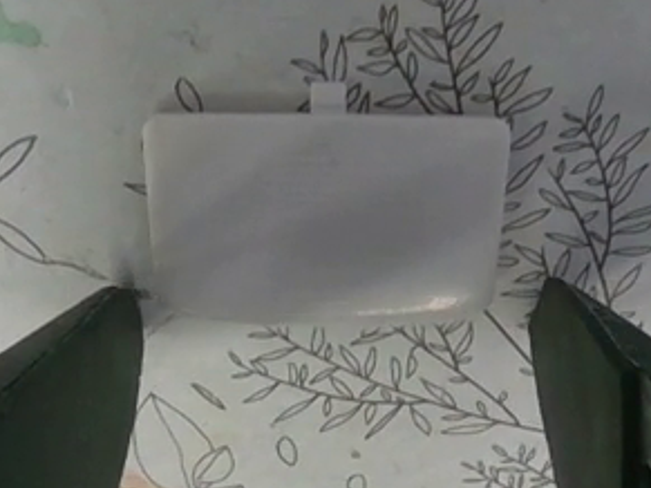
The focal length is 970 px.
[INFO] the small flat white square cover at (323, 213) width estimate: 50 mm
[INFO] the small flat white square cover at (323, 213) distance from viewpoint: 137 mm
